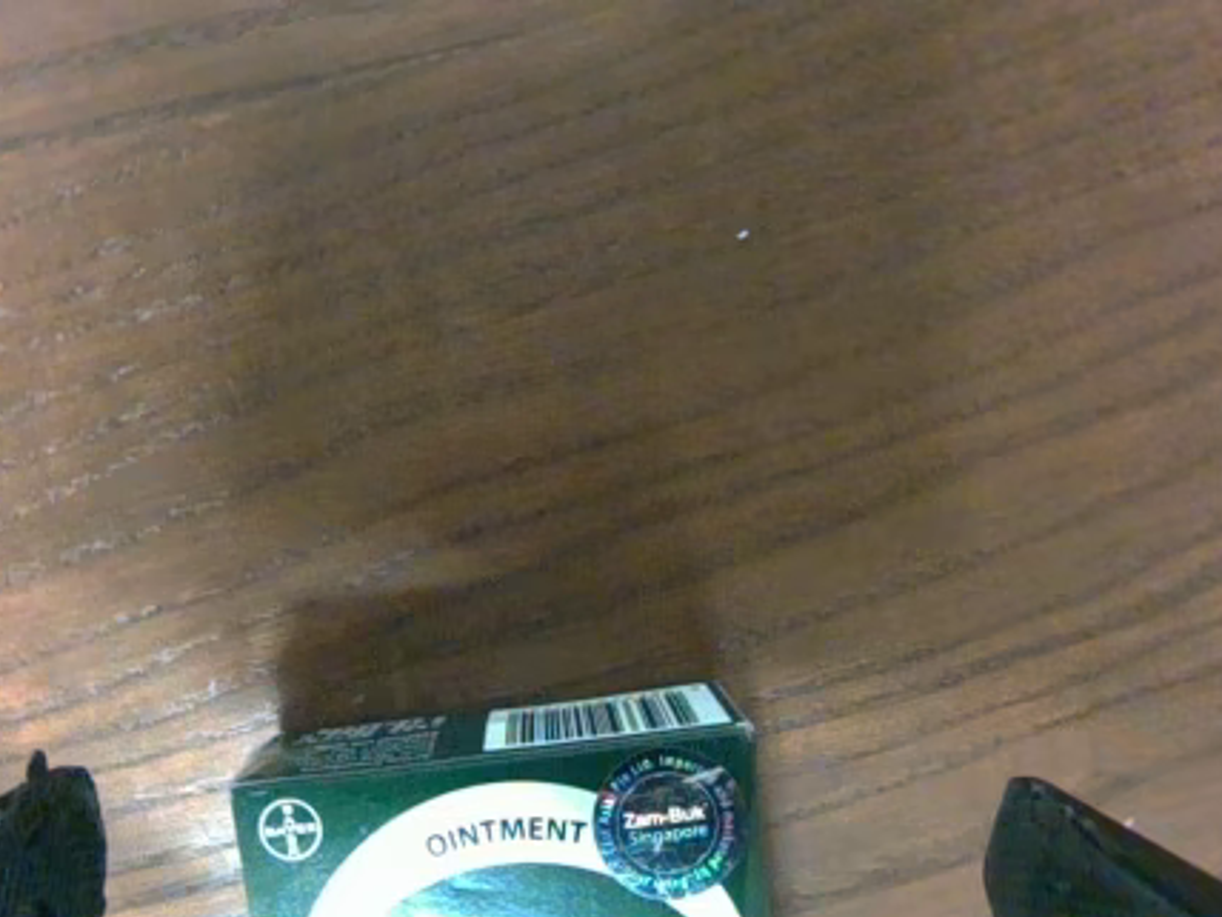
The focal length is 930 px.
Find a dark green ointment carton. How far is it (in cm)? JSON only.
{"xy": [503, 855], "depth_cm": 10.7}
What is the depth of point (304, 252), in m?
0.130
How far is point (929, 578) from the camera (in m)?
0.131
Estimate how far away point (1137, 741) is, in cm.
13.2
